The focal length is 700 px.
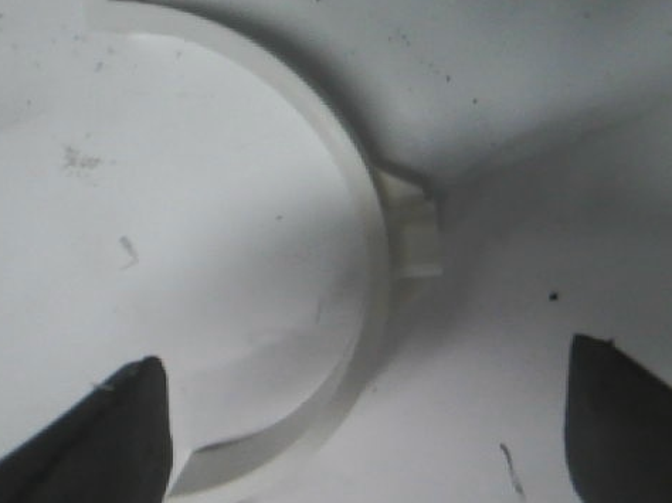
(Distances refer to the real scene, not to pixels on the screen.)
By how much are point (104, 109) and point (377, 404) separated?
0.106 m

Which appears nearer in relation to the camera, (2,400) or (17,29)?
(17,29)

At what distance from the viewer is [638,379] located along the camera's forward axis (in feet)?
0.326

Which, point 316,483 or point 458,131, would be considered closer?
point 458,131

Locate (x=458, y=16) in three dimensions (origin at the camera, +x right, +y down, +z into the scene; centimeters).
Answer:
(3.0, -5.8, 16.9)

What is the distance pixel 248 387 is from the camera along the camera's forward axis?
0.192 meters

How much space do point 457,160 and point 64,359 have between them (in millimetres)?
118

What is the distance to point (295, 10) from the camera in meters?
0.171

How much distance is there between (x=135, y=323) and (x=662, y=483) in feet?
0.461

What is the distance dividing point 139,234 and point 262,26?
0.206 ft

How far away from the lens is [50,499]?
0.260ft

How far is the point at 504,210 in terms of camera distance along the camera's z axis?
7.00 inches

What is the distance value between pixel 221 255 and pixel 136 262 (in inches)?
0.89

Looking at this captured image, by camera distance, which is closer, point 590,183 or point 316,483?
point 590,183

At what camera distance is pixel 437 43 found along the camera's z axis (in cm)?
17.0

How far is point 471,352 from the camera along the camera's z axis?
187mm

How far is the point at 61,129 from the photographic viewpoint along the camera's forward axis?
182 millimetres

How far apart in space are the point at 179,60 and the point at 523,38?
86mm

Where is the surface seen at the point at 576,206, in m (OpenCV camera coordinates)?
(0.061, -0.012, 0.176)

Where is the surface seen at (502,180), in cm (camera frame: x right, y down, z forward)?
(4.3, -1.8, 17.6)

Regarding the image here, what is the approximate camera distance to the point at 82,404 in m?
0.100
